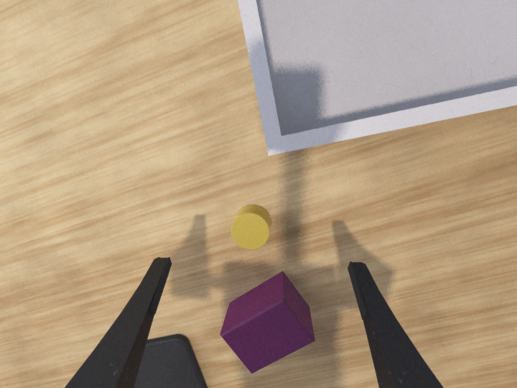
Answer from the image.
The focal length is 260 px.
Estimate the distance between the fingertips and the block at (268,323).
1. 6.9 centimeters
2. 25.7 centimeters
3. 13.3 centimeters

1. 6.9 centimeters

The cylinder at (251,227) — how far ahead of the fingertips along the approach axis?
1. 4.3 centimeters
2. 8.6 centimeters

1. 4.3 centimeters

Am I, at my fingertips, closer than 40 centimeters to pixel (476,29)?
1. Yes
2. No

1. Yes

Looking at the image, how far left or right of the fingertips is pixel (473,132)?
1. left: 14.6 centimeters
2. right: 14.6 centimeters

2. right: 14.6 centimeters

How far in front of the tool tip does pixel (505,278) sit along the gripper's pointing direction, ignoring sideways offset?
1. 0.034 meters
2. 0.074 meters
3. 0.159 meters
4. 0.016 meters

1. 0.034 meters

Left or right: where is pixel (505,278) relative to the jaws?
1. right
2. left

1. right

